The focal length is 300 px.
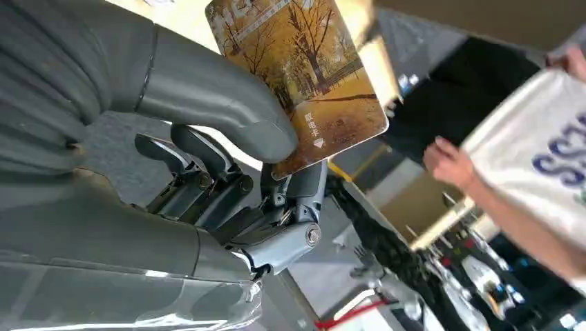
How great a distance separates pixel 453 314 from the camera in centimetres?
165.5

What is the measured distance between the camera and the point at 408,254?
1902 mm

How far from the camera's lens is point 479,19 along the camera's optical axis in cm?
28.2

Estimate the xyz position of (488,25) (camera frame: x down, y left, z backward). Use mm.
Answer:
(-131, -179, -272)

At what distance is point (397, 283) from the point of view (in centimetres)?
171.5

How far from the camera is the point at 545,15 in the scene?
0.244 m

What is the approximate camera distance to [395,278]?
173.6 centimetres

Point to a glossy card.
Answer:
(304, 76)

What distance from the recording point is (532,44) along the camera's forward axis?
23.9cm

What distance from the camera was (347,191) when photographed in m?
2.260
